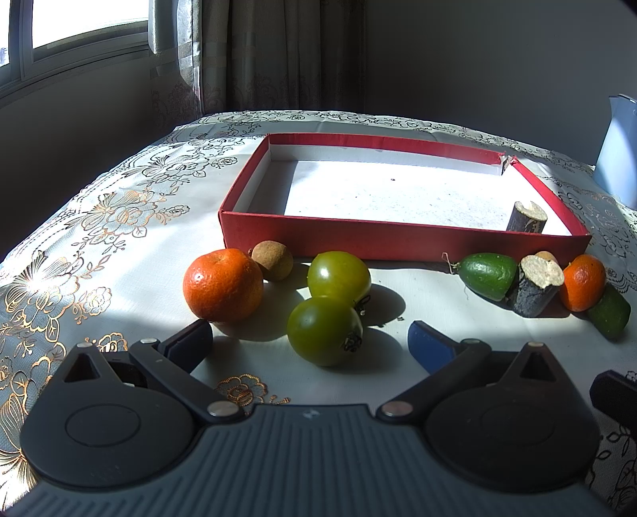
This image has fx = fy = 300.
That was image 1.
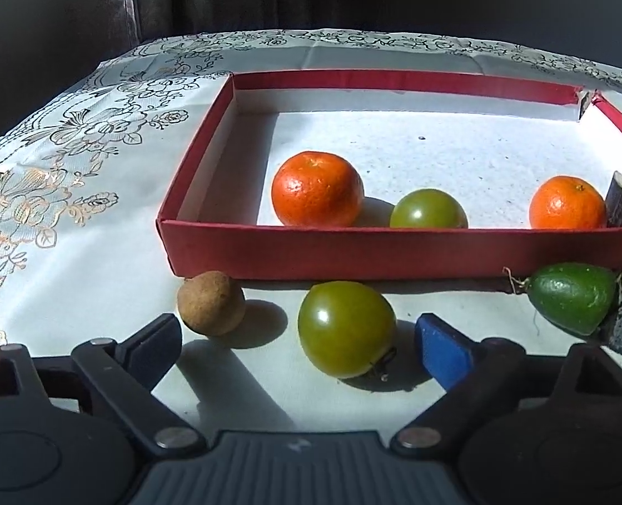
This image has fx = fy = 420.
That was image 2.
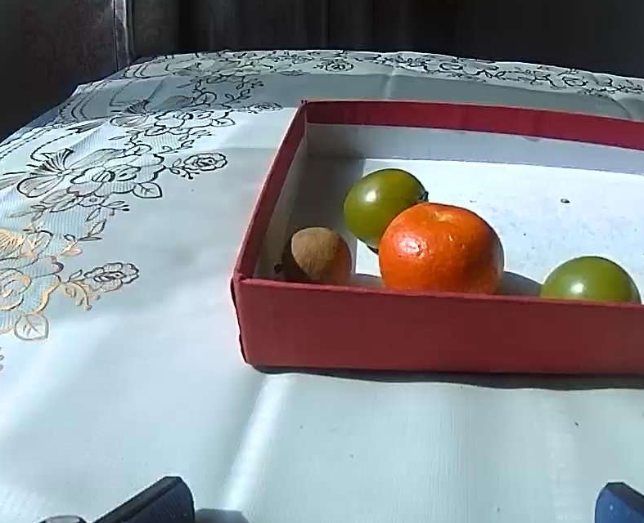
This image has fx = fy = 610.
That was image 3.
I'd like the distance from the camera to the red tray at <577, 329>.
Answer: 17.2 cm.
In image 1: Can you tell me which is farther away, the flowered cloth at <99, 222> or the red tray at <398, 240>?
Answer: The flowered cloth.
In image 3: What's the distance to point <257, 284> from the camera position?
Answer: 17.8 cm.
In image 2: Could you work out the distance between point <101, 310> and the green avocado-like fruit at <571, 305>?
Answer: 20.2 cm.
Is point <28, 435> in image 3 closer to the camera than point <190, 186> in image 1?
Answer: Yes.
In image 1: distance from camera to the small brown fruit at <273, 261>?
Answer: 17.2 cm.
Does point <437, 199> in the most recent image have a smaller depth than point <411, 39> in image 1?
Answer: Yes.
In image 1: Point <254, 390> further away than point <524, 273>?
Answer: No.
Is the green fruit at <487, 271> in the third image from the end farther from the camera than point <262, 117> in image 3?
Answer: No.
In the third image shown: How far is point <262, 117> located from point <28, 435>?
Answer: 29.3 cm.
